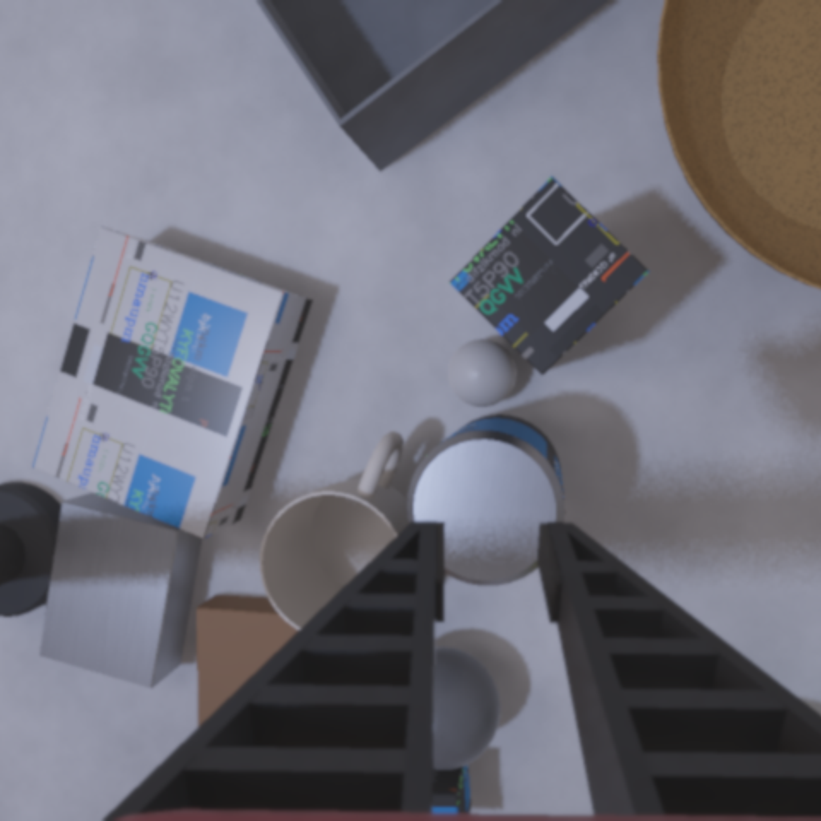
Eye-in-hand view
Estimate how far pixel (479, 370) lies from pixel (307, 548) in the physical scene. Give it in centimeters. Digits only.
16.1
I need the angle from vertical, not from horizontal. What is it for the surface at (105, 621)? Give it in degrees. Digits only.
90
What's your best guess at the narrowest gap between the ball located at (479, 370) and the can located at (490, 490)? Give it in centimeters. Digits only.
0.6
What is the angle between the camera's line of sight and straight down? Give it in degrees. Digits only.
12
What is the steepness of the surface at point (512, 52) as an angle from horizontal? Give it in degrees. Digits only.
90
